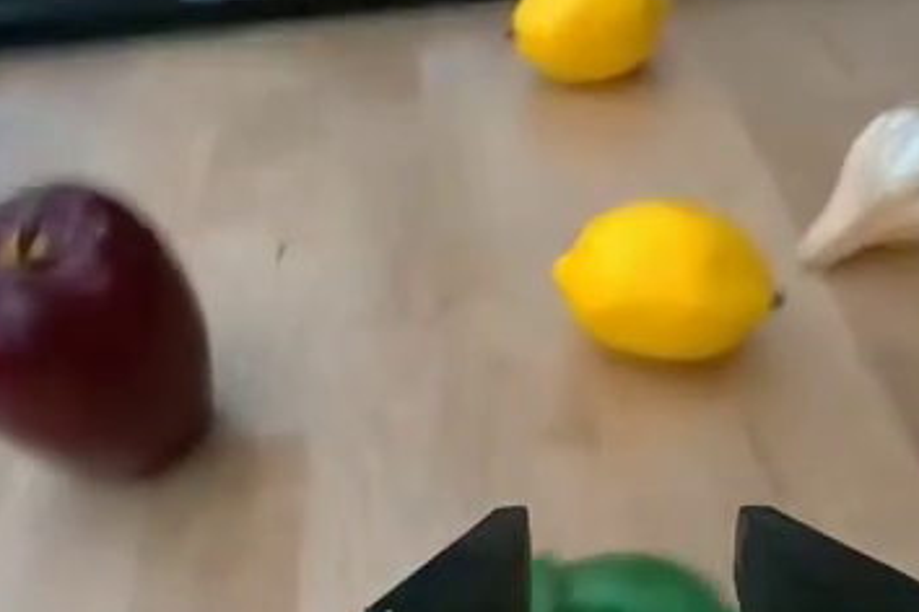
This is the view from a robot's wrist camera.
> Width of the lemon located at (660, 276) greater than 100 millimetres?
no
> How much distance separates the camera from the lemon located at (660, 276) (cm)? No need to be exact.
25 centimetres
